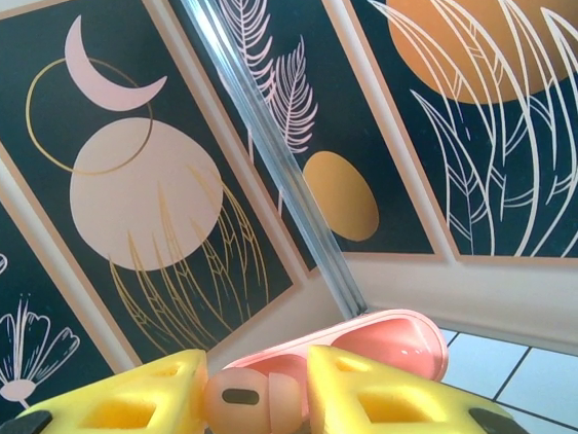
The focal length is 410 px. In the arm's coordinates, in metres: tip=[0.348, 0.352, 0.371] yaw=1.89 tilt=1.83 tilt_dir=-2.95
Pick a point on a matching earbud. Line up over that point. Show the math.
Matching earbud: at (241, 405)
Going straight down, the gripper lands at: (258, 369)
Offset right in the picture ≈ -0.005 m
Offset up in the picture ≈ -0.007 m
Picture right, in the arm's axes = (cos(yaw), sin(yaw)) = (cos(1.89), sin(1.89)) = (-0.314, 0.949)
Picture up, in the arm's axes = (-sin(yaw), cos(yaw)) = (-0.949, -0.314)
Move = offset right * picture right + offset up * picture up = -0.005 * (-0.314, 0.949) + (-0.007) * (-0.949, -0.314) = (0.008, -0.003) m
Target = tip + move = (0.348, 0.352) + (0.008, -0.003) = (0.356, 0.349) m
Distance to move = sqrt(0.008^2 + (-0.003)^2) = 0.009 m
Lined up before the move (within 0.02 m)? 0.009 < 0.02, so yes
